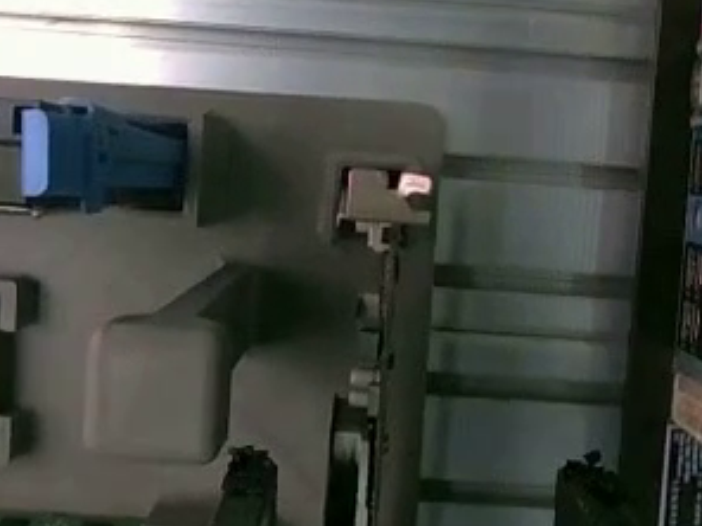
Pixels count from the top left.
Question: Depth to point (541, 344), please. Reply in plain English.
Answer: 34.3 cm.

Question: Depth to point (610, 72), please. Reply in plain English.
Answer: 33.3 cm.

Question: Depth to point (292, 145), please. Reply in plain English.
Answer: 33.2 cm.

Question: Depth to point (311, 456), please. Reply in plain English.
Answer: 34.3 cm.

Question: Depth to point (508, 434), please. Reply in plain English.
Answer: 34.7 cm.

Question: Depth to point (112, 273), please. Reply in plain English.
Answer: 33.7 cm.

Question: Please report the distance between the lens and point (413, 477). Reply in plain English.
Answer: Roughly 34.4 cm from the viewpoint.

